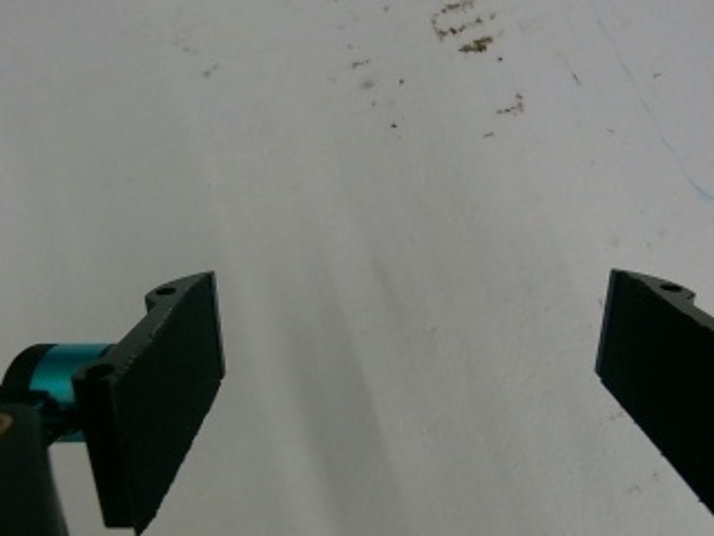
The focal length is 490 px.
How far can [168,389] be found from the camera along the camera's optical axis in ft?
0.252

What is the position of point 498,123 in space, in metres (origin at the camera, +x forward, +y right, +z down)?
(0.211, 0.062, -0.063)

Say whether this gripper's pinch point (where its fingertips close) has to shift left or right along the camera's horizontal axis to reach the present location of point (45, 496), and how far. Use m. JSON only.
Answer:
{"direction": "left", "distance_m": 0.040}

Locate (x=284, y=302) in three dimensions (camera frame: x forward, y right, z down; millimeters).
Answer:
(189, -28, 13)

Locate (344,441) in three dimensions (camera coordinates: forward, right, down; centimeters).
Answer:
(17.9, -0.5, 6.4)

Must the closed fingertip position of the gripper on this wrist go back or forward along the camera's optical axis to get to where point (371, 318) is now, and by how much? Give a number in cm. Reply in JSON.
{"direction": "forward", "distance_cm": 7.7}

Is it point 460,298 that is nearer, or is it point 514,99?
point 460,298

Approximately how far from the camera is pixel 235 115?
0.669 ft

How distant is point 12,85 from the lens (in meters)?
0.201

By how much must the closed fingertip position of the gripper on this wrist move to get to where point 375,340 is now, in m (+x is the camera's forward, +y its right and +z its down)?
(0.076, -0.002, 0.022)

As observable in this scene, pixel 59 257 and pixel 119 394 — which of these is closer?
pixel 119 394

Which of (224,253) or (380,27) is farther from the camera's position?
(380,27)

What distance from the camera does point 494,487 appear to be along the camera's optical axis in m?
0.179

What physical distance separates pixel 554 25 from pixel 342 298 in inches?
6.35

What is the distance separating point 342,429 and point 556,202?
12.9 centimetres

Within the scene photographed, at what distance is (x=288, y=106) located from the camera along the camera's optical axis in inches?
8.13

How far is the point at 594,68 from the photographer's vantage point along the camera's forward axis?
0.221 meters

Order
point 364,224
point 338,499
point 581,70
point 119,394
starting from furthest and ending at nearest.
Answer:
point 581,70 → point 364,224 → point 338,499 → point 119,394

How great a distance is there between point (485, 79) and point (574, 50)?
0.152 ft

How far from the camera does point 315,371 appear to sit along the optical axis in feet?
0.604

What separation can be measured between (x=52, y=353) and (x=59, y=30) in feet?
0.634

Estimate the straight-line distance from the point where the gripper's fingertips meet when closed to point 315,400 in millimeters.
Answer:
85

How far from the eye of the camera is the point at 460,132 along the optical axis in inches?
8.24

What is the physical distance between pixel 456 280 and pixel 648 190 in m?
0.096

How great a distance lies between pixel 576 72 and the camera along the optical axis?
219 mm

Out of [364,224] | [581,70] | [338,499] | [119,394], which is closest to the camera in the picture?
[119,394]

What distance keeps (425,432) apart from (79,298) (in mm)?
141
